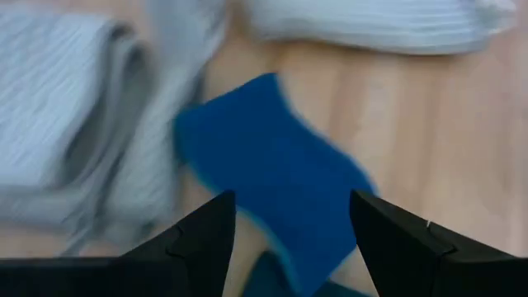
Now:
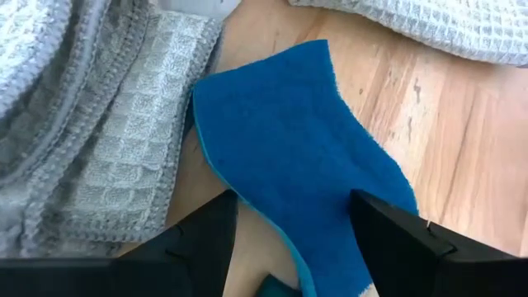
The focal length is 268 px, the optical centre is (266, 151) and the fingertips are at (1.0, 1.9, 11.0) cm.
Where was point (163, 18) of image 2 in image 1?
[156, 78]
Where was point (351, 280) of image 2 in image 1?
[328, 256]
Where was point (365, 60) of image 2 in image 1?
[327, 73]
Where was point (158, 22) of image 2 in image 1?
[153, 79]
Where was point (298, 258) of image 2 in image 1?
[278, 245]
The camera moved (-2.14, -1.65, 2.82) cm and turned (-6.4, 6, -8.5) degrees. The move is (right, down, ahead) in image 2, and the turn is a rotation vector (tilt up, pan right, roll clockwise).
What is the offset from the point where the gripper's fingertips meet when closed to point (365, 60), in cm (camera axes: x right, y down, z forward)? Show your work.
Same point in image 1: (327, 73)
Lens distortion: small
Without the rotation = (327, 73) rotated by (6.4, -6, 8.5) degrees = (313, 50)
Parallax in x = 313 − 365 = -52 px
Pixels from centre = 313 − 266 = 47 px
Depth = (focal length × move right − pixels from centre × move ahead) / parallax = (268 × (-2.14) − 47 × 2.82) / (-52) = (-573.52 − 132.54) / (-52) = -706.06 / (-52) = 13.6 cm
Right of the camera = (x − centre x) × depth / focal length = (365 − 266) × 13.6 / 268 = 5.0 cm
Down from the camera = (y − centre y) × depth / focal length = (60 − 151) × 13.6 / 268 = -4.6 cm
From the fingertips = (right, down, depth) − fingertips = (5.0, -4.6, 13.6) − (1.0, 1.9, 11.0) = (4.0, -6.5, 2.6) cm
Between the fingers? no
